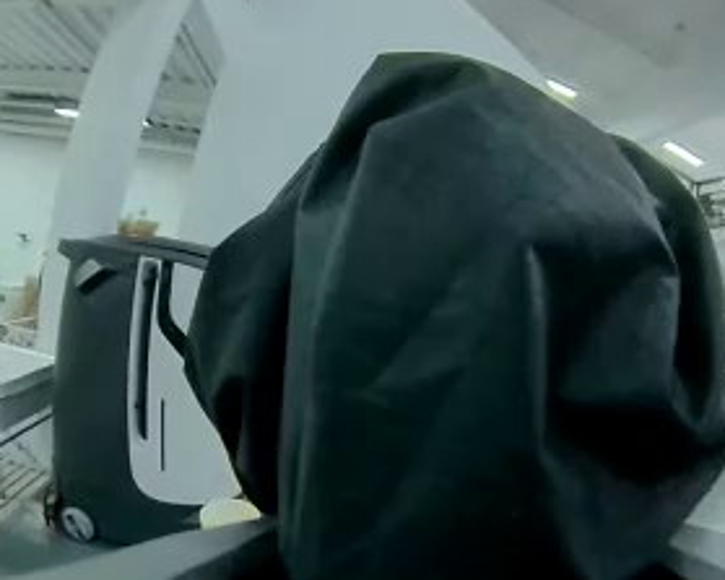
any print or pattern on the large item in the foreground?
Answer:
No print that I can see, just a plain dark surface with deep folds and creases.
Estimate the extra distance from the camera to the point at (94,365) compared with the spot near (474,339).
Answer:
Around 1.09m.
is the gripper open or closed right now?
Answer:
Can't tell for sure, because the dark bunched material blocks the view of where the fingertips would be.
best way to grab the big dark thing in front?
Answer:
It looks like soft, loose fabric, so pinch a thick fold firmly and lift slowly so it doesn't slip or snag.
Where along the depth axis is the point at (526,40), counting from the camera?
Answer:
Around 5.78m.
